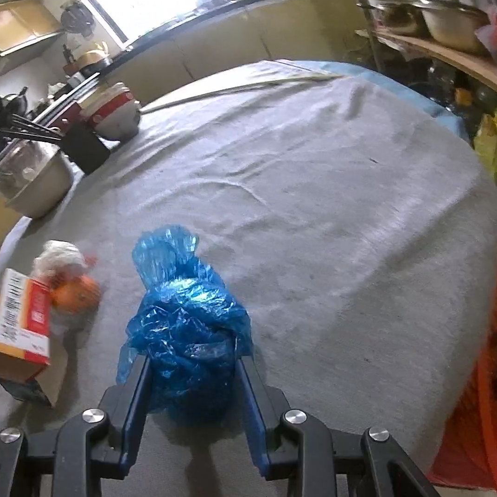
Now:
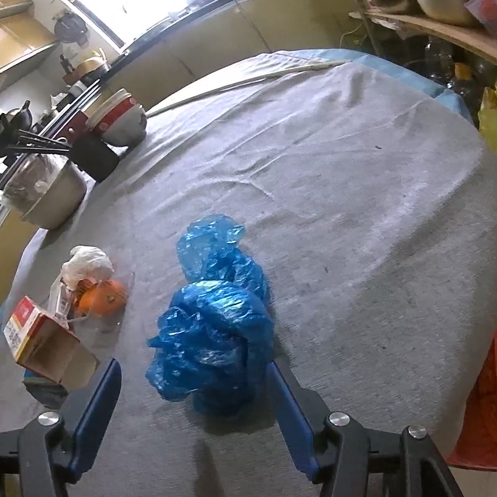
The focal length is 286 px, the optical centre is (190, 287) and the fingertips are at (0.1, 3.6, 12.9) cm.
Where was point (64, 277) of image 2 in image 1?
[36, 272]
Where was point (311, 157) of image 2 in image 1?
[305, 165]
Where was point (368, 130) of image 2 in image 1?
[365, 143]
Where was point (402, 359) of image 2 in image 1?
[386, 372]
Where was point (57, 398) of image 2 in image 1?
[29, 391]
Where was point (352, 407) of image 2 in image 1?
[332, 418]
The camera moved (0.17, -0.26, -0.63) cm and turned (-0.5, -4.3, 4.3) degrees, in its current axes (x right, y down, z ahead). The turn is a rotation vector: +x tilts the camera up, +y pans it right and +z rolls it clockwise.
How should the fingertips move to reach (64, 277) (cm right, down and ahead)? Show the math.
Match in image 1: (36, 272)
Lens distortion: too large to triangulate
Depth by eye ≈ 26.7 cm
Right of the camera ≈ -12.6 cm
Down from the camera ≈ -0.9 cm
From the fingertips = (right, down, depth) - fingertips = (-12.6, -0.9, 26.7) - (0.1, 3.6, 12.9) = (-12.7, -4.5, 13.8) cm
Between the fingers? no
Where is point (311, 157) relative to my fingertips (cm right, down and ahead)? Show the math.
Match in image 1: (305, 165)
Lens distortion: too large to triangulate
Depth by eye ≈ 22.8 cm
Right of the camera ≈ 11.2 cm
Down from the camera ≈ -12.0 cm
From the fingertips = (right, down, depth) - fingertips = (11.2, -12.0, 22.8) - (0.1, 3.6, 12.9) = (11.1, -15.6, 9.9) cm
Between the fingers? no
